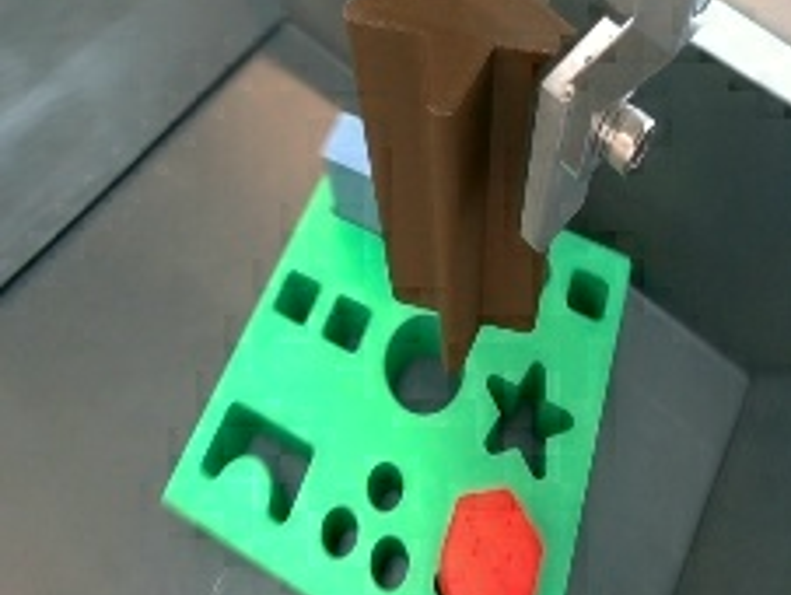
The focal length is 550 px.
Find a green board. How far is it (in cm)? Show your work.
Position in the image: (309, 393)
Edges: (214, 395), (584, 472)
Size in the image = √((584 − 214)² + (472 − 395)²) = 378 px
Real size ≈ 23.3 cm
Depth = focal length × real size ÷ size in the image = 550 × 23.3 ÷ 378 = 33.9 cm
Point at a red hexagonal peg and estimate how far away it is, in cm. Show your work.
Position in the image: (488, 582)
Edges: (439, 567), (537, 567)
Size in the image = 537 − 439 = 98 px
Real size ≈ 4.6 cm
Depth = focal length × real size ÷ size in the image = 550 × 4.6 ÷ 98 = 25.8 cm
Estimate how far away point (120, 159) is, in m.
0.482
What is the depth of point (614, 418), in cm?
39.0
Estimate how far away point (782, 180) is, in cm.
31.8
